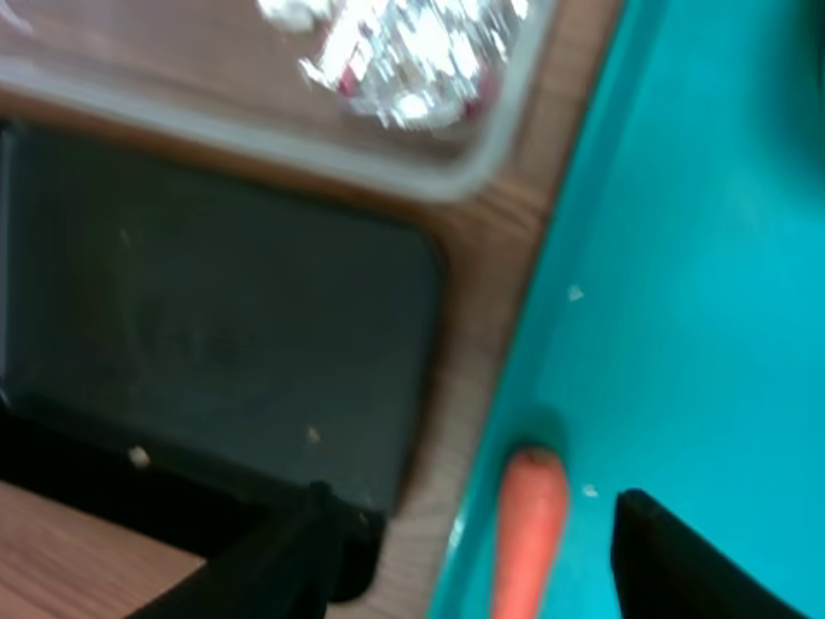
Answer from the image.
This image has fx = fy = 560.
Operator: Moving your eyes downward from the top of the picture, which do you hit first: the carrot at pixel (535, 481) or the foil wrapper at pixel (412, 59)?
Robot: The foil wrapper
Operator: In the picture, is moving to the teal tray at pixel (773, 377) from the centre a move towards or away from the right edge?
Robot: Towards
